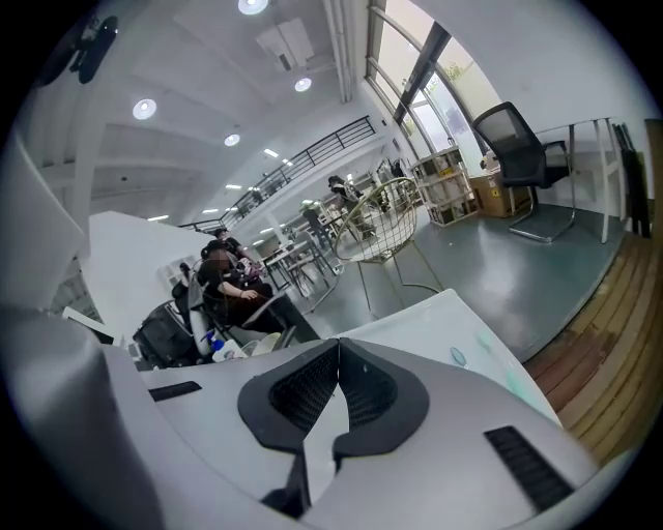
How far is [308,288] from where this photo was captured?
2315 mm

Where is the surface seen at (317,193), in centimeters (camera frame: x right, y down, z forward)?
(-83.9, -272.7, 566.3)

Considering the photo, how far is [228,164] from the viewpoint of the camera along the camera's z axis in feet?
14.78

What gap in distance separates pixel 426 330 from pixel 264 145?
7.01 metres

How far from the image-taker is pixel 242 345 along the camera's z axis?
1165mm

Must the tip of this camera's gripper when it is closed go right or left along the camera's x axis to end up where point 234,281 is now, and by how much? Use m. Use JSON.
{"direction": "left", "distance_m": 0.933}

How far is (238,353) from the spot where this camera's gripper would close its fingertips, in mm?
412

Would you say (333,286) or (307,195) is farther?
(307,195)

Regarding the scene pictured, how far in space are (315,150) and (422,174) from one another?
4888 mm

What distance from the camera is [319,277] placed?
98.17 inches

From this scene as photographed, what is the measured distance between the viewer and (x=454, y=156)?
55.26 inches

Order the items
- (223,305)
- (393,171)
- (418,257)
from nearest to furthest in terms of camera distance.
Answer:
(223,305), (418,257), (393,171)

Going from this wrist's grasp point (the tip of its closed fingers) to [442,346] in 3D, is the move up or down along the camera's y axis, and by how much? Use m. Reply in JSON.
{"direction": "down", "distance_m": 0.076}

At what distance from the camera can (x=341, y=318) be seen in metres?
1.25

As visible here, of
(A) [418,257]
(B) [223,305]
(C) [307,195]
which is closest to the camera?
(B) [223,305]

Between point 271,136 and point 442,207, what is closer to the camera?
point 442,207

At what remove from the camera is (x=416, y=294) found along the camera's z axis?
1.03 metres

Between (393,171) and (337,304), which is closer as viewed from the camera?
(337,304)

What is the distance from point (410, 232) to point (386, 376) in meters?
0.81

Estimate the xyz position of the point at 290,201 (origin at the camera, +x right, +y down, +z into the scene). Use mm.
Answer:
(-1911, -2461, 5737)

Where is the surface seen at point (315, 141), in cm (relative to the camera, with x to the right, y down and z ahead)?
(-87.8, -449.8, 483.1)

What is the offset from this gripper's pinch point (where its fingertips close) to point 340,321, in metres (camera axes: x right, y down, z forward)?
(0.014, 0.409, 1.109)

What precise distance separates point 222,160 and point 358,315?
683.5cm

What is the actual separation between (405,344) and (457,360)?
0.305ft

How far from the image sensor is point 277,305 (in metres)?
0.25

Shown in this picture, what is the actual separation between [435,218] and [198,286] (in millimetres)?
2821

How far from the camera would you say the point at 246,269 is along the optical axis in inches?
56.11
